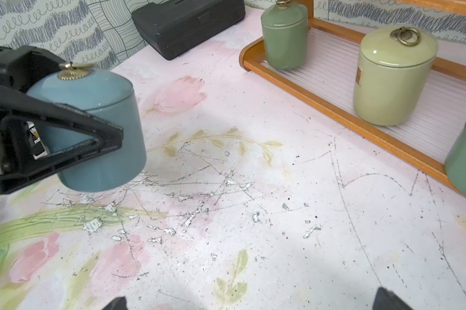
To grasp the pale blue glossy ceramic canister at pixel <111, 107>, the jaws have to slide left.
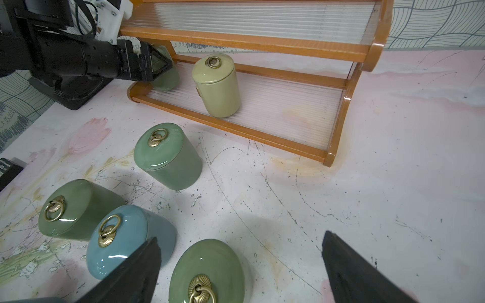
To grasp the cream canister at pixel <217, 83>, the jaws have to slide left.
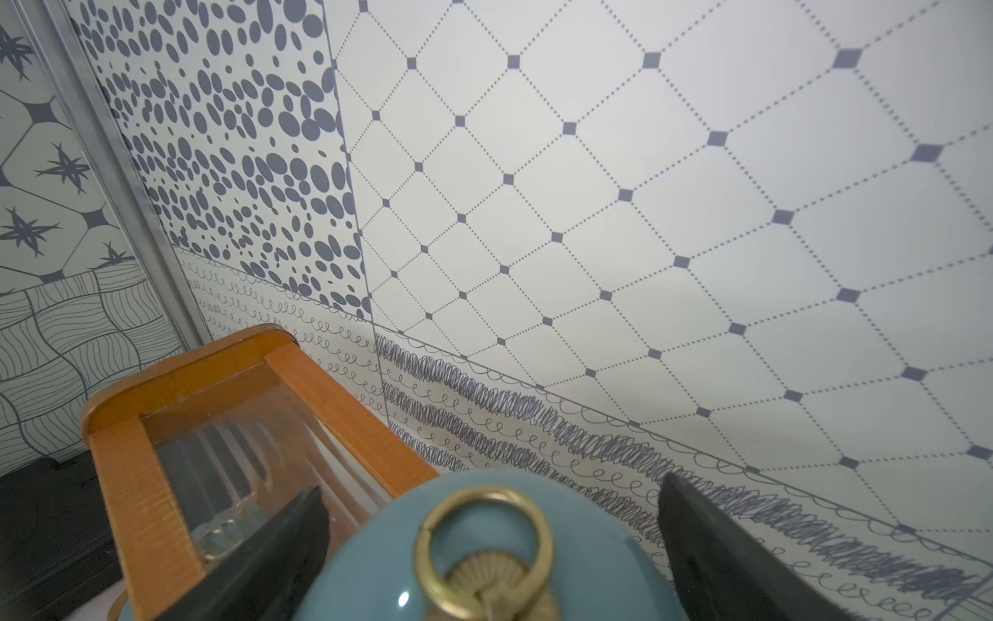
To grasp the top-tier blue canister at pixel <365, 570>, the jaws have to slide left.
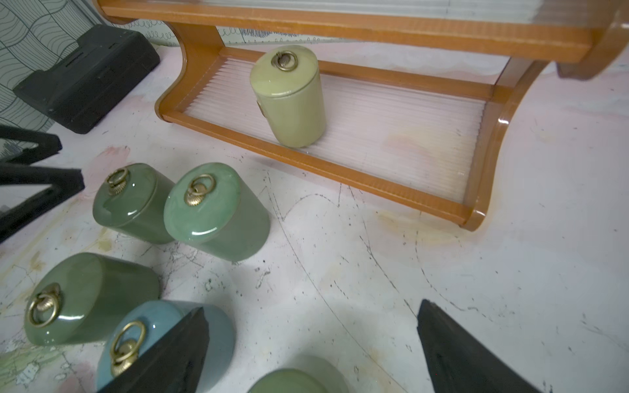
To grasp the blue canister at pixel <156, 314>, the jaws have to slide left.
